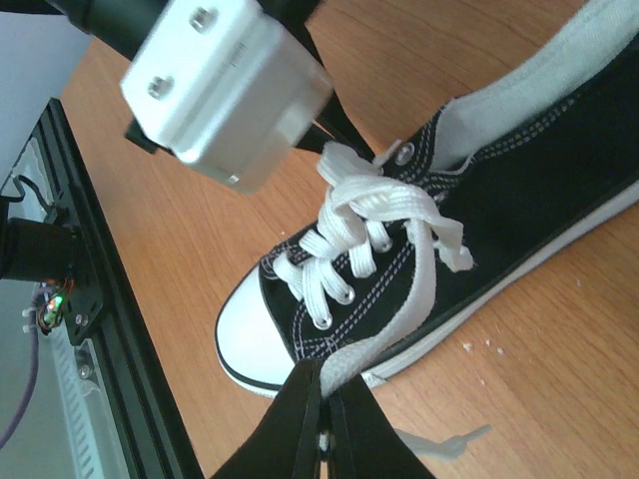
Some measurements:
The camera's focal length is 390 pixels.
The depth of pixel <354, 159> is 6 inches.
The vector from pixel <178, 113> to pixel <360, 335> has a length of 5 inches.
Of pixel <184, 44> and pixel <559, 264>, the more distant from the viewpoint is pixel <559, 264>.
